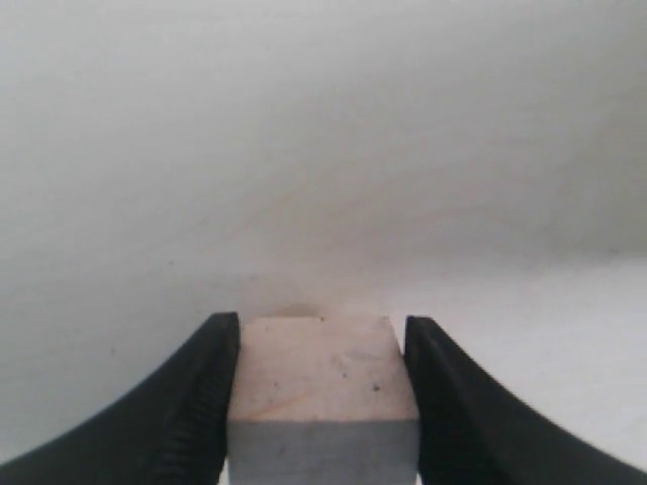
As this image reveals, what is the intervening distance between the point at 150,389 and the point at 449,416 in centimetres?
5.0

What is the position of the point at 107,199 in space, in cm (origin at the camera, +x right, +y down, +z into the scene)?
(-5.6, -0.5, 13.2)

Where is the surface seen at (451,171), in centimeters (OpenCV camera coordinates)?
(3.5, -1.3, 13.3)

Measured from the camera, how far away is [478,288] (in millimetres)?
146

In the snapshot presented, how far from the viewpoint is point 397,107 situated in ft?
0.41

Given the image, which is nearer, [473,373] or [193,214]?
[473,373]

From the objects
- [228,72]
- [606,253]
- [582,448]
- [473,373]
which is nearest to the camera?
[582,448]

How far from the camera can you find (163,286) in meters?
0.14

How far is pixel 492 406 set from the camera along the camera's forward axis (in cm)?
7.8

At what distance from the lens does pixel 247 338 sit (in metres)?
0.12

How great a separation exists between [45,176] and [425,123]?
0.10 m

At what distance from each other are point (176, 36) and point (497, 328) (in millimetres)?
120

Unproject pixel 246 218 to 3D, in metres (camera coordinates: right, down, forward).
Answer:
(-0.020, 0.000, 0.135)

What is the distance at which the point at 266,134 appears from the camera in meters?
0.13

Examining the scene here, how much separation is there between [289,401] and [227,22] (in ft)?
0.28

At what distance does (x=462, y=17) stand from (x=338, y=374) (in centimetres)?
8.7

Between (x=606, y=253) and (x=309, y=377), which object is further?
(x=606, y=253)

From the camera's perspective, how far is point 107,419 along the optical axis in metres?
0.07

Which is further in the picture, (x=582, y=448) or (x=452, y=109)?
(x=452, y=109)

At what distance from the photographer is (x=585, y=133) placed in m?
0.13

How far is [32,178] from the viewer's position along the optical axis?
0.13 m

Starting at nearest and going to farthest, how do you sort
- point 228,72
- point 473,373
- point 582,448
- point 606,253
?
point 582,448 < point 473,373 < point 228,72 < point 606,253
